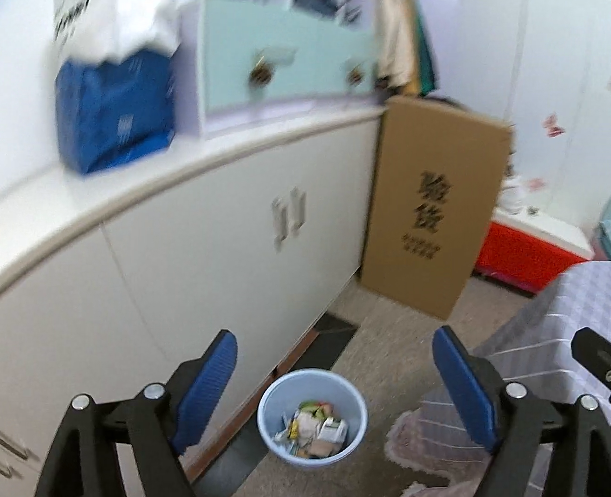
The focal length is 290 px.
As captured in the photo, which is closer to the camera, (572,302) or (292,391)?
(572,302)

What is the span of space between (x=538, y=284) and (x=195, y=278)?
1513 mm

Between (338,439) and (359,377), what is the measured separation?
11.47 inches

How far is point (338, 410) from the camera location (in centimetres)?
69.0

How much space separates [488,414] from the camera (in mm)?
60

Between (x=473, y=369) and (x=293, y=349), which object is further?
(x=293, y=349)

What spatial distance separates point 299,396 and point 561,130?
1.720 meters

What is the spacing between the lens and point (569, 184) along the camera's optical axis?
1043 millimetres

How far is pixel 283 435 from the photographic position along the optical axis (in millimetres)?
662

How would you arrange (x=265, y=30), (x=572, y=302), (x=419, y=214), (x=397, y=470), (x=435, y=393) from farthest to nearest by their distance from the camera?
1. (x=419, y=214)
2. (x=397, y=470)
3. (x=265, y=30)
4. (x=435, y=393)
5. (x=572, y=302)

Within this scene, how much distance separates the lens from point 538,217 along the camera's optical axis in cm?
113.2

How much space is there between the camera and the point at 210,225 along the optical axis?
0.463 meters

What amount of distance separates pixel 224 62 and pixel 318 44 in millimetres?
315

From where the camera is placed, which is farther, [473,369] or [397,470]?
[397,470]

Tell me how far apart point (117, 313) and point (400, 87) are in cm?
119.6

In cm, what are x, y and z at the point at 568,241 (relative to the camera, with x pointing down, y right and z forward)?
(-4.2, 126.7, 94.9)

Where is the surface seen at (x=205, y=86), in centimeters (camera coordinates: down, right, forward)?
(-30.3, -19.4, 45.4)

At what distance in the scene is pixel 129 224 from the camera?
331mm

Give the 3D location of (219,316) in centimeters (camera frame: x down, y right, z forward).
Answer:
(13.8, -17.9, 56.1)

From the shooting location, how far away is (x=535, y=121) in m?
1.027

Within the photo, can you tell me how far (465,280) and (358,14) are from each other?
1122 millimetres

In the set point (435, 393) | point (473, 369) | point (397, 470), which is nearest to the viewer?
point (473, 369)

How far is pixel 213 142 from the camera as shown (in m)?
0.484
